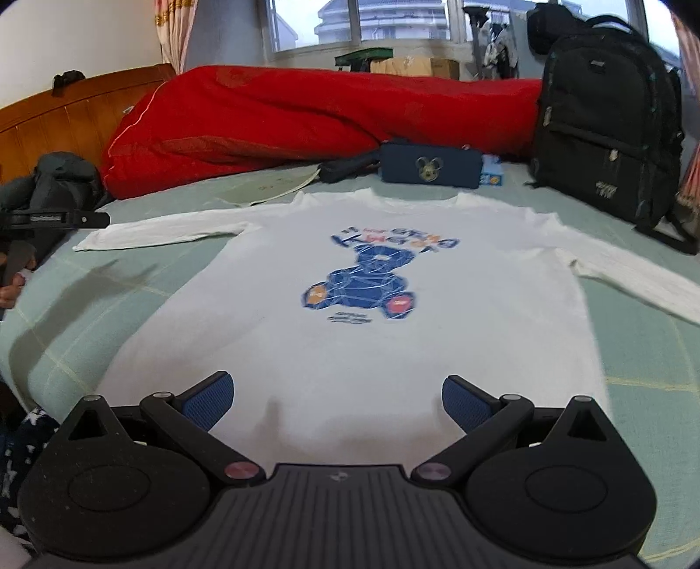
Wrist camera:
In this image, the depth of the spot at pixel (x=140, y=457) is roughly 53 mm.
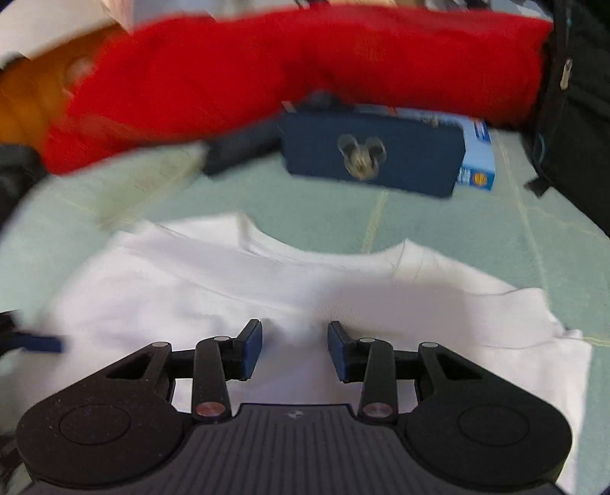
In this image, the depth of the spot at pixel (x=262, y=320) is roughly 204 mm.
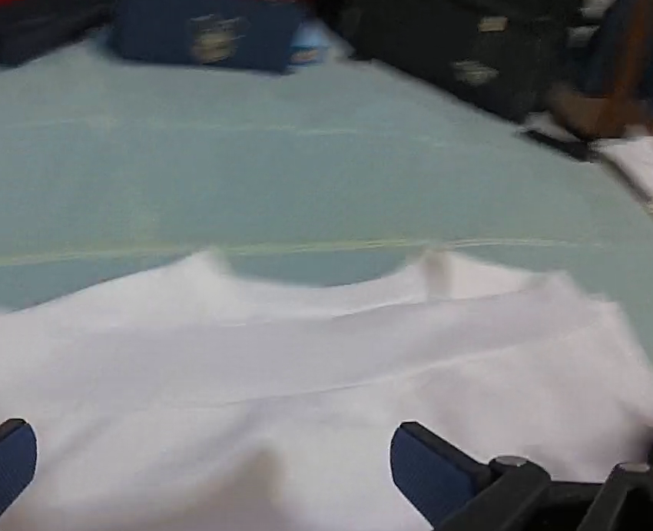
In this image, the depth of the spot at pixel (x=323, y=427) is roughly 227 mm.
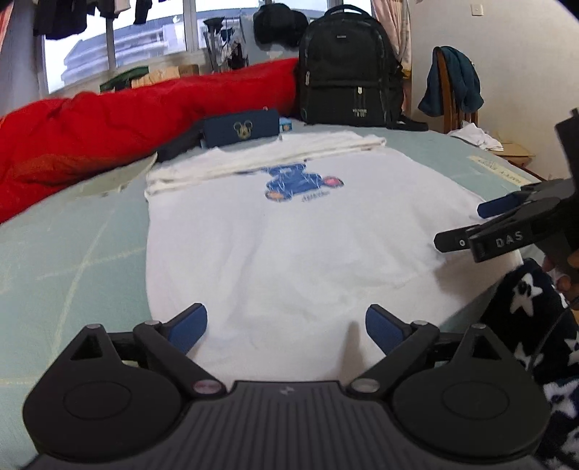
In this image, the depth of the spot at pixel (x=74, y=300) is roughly 187 mm.
